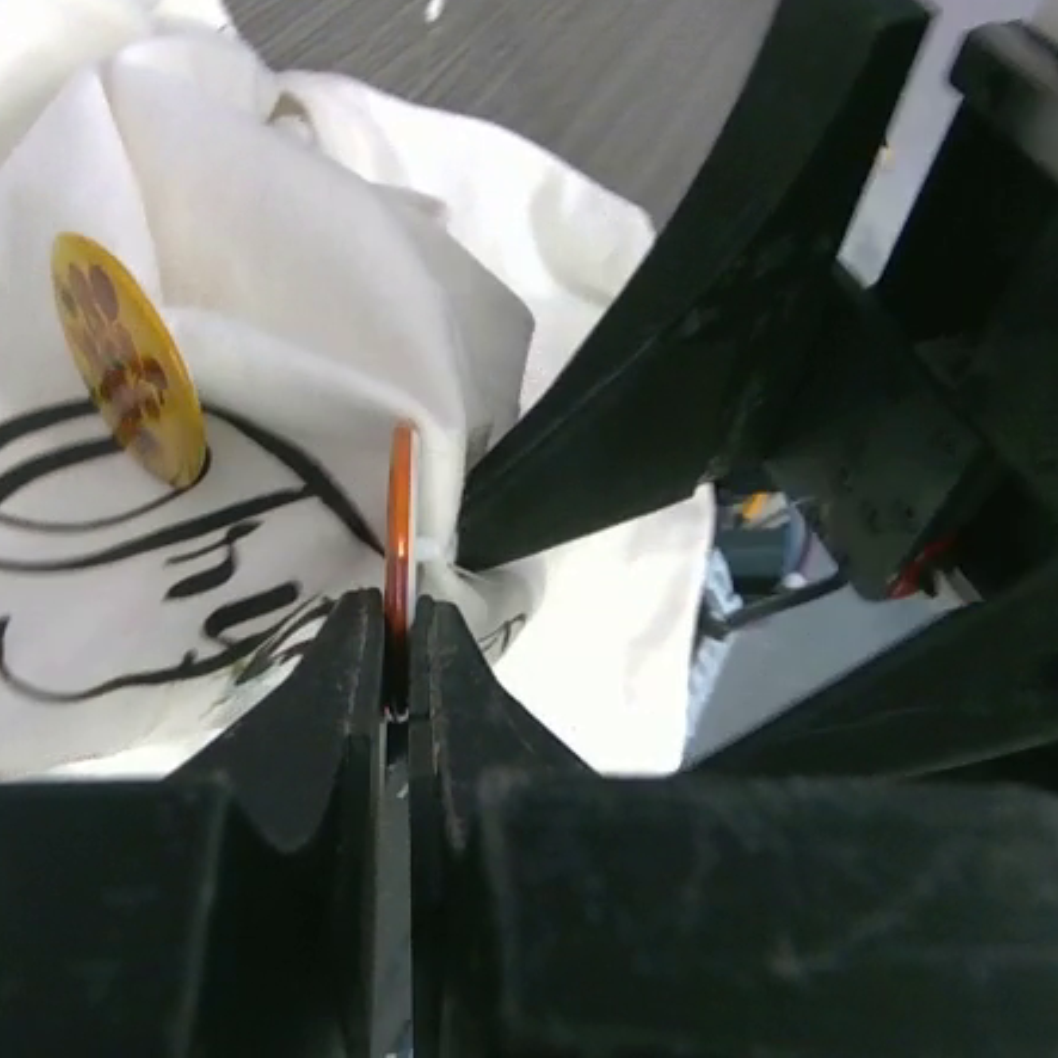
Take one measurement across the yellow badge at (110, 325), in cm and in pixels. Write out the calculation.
Physical span ~ 4.4 cm
Edges: (65, 234), (190, 484)
Span in the image = sqrt((190 - 65)**2 + (484 - 234)**2) = 280 px
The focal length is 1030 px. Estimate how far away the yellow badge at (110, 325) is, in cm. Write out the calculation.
Depth = focal length * physical span / span in the image = 1030 * 4.4 / 280 = 16.2 cm
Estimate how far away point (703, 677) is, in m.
0.434
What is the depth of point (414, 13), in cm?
33.0
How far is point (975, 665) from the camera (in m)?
0.124
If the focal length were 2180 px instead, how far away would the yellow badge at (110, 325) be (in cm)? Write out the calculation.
Depth = focal length * physical span / span in the image = 2180 * 4.4 / 280 = 34.3 cm
